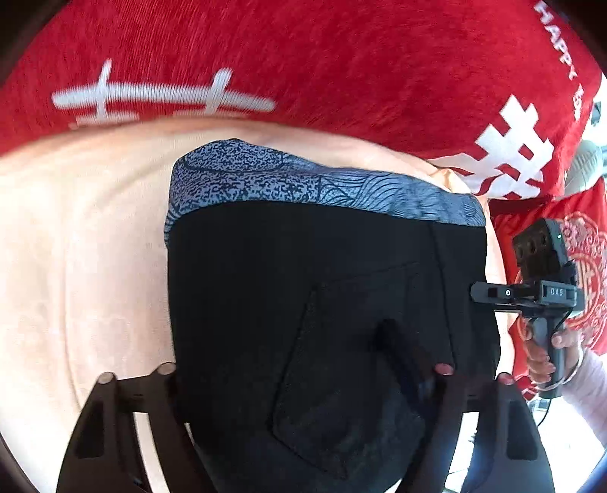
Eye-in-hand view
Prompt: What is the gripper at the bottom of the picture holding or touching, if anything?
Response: Its fingers are at the dark fabric with the blue patterned band, though it's not clear whether they are gripping it.

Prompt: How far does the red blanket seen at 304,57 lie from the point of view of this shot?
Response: 10.3 centimetres.

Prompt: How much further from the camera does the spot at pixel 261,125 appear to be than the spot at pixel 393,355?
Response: 7.8 centimetres.

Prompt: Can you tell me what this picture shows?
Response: A dark piece of fabric with a blue patterned band along its top lies on a pale cloth near red fabric with white designs, with gripper fingers at the bottom and a hand holding a black device on the right.

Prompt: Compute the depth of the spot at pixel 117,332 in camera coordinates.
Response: 10.6 centimetres.

